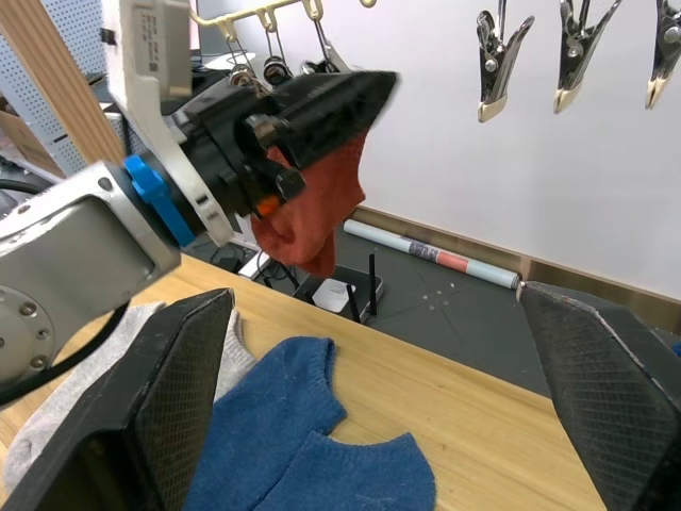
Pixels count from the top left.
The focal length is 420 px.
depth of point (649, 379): 6.1 cm
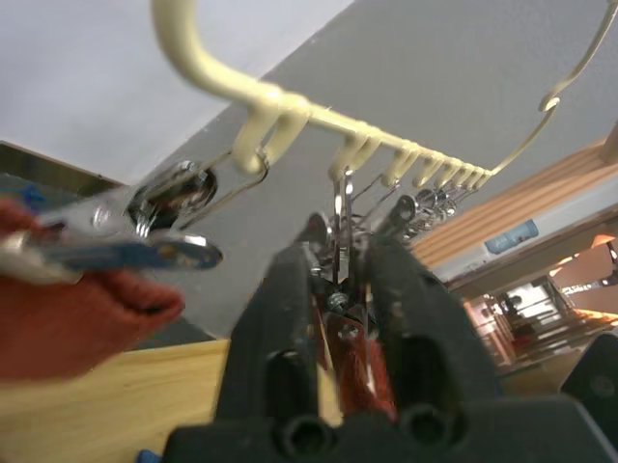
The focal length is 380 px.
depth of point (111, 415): 25.9 cm
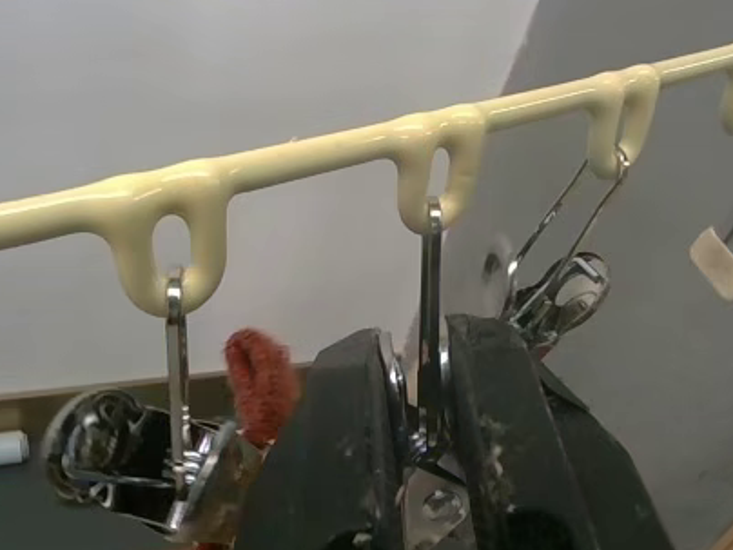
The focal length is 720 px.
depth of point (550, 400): 8.0 cm
